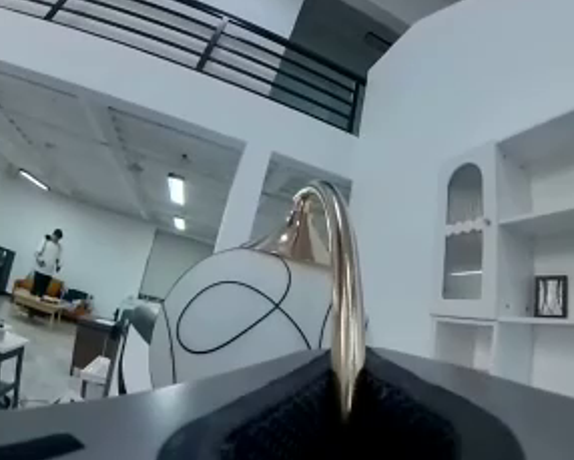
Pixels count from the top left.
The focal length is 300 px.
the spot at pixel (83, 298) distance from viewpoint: 19.7 ft
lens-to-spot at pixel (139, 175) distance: 14.1 ft
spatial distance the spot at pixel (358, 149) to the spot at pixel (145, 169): 9.6 ft
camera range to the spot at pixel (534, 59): 3.2 ft
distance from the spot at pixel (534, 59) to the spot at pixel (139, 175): 15.3 ft
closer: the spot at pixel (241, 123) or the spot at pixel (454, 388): the spot at pixel (454, 388)
